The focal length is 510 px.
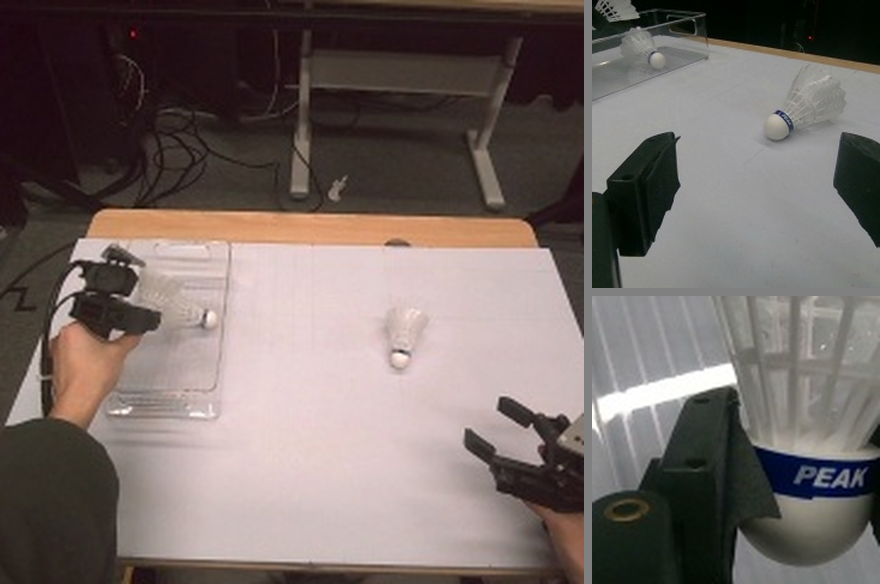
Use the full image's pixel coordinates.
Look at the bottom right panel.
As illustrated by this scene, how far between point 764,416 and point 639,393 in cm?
10.2

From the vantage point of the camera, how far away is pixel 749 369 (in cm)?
8.8

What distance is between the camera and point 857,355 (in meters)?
0.081

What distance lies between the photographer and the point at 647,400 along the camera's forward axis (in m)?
0.185

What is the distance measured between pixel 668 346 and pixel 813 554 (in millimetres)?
113

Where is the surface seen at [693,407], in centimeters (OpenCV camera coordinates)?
(-0.9, -0.7, 10.8)

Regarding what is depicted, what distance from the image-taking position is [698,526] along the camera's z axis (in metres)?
0.082

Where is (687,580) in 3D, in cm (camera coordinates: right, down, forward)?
(-0.8, 2.3, 8.4)

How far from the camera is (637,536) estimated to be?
7.2 cm

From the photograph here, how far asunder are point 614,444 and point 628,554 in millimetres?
118

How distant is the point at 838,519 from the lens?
0.096 meters

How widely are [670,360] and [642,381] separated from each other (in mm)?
13

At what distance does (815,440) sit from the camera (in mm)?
92

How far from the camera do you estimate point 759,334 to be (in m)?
0.082

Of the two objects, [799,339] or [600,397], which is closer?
[799,339]

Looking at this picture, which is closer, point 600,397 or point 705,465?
point 705,465
